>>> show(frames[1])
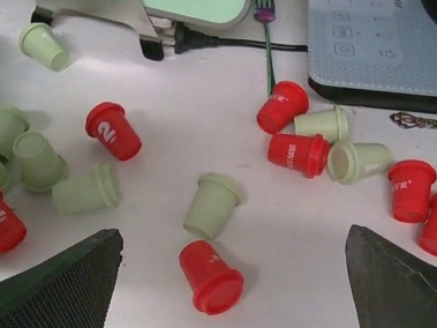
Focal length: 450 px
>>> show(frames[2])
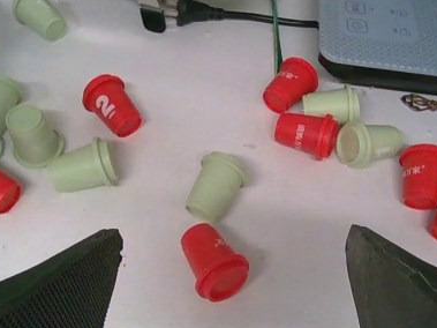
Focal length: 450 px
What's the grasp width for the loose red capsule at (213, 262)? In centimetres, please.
3.1
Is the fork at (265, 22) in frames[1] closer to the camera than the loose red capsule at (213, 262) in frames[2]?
No.
